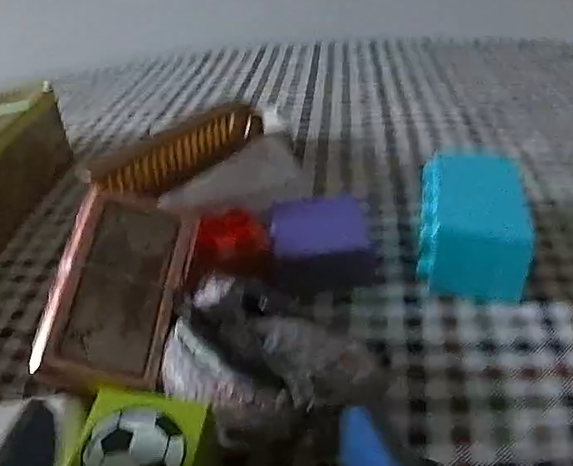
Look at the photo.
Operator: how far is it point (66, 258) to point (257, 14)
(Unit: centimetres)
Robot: 41.4 centimetres
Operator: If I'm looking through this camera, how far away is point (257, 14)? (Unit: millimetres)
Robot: 494 millimetres
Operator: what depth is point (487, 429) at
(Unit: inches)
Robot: 5.5 inches
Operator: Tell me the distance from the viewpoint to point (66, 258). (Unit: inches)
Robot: 6.2 inches
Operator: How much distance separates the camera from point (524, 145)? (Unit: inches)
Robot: 11.4 inches
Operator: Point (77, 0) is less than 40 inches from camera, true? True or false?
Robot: True
